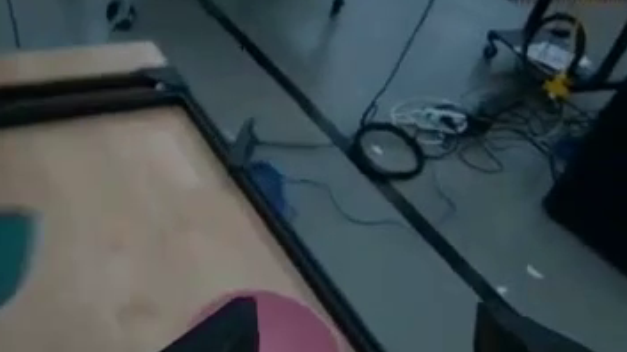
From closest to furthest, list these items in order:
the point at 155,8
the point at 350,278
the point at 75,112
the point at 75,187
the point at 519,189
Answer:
the point at 75,187 → the point at 75,112 → the point at 350,278 → the point at 519,189 → the point at 155,8

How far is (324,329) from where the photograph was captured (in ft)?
1.776

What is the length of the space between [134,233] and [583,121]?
8.495ft

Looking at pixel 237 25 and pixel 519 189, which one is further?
pixel 237 25

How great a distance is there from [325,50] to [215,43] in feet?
1.753

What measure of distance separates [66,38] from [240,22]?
2.705ft

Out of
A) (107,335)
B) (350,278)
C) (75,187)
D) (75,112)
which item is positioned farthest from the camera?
(350,278)

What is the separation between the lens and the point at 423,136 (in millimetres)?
2417

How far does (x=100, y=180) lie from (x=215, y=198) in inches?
5.77

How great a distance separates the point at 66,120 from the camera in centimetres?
80.4

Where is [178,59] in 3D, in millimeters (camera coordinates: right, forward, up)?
(-570, 2472, 486)

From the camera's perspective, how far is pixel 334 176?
6.783ft

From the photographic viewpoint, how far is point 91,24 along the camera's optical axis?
8.307 feet

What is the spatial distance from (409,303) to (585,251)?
0.817m

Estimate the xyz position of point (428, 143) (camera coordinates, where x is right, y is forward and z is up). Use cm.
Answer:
(47.1, 239.5, 13.0)

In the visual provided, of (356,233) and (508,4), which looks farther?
(508,4)

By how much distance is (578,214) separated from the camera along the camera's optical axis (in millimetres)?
2112

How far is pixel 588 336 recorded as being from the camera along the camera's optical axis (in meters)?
1.757

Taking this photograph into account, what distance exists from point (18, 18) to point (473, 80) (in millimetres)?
2094

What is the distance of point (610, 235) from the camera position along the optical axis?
2.036m

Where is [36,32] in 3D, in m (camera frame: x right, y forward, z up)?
(-1.132, 2.384, 0.580)

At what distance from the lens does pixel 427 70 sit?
2907 millimetres
